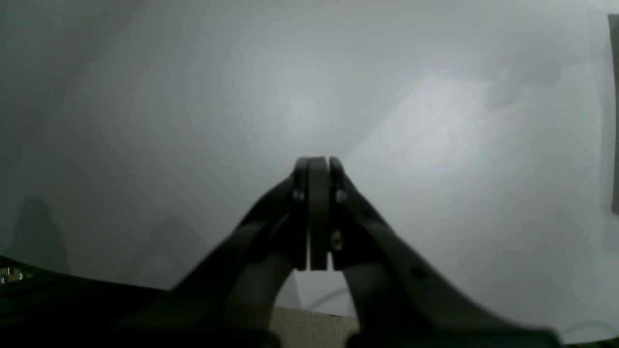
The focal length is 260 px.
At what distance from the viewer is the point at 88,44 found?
0.926 feet

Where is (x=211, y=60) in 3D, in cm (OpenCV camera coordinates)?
(-9.8, -11.1, 24.9)

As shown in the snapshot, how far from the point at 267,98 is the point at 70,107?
228 millimetres

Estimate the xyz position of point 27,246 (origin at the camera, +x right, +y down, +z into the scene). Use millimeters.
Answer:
(-304, 73, 271)

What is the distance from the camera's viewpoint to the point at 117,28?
0.275m

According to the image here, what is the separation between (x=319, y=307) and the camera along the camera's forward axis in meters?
0.217

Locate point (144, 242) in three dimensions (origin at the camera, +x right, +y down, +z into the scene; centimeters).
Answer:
(-16.6, 6.4, 25.5)

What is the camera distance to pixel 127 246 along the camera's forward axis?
0.846 ft

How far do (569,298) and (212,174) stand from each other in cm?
29.6

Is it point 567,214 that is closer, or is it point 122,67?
point 567,214

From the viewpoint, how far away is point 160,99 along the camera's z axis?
25.9 cm

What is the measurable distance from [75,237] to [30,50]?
0.229 m

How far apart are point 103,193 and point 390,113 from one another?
29.1 cm

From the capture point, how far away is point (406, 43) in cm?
21.3

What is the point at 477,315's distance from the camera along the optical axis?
0.165 feet

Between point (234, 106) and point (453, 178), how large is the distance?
19.6cm

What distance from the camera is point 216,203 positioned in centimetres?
24.1

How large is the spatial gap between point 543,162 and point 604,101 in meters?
0.060

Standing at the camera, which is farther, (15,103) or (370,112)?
(15,103)

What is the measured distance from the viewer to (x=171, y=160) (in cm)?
25.2

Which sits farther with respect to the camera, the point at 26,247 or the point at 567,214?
the point at 26,247
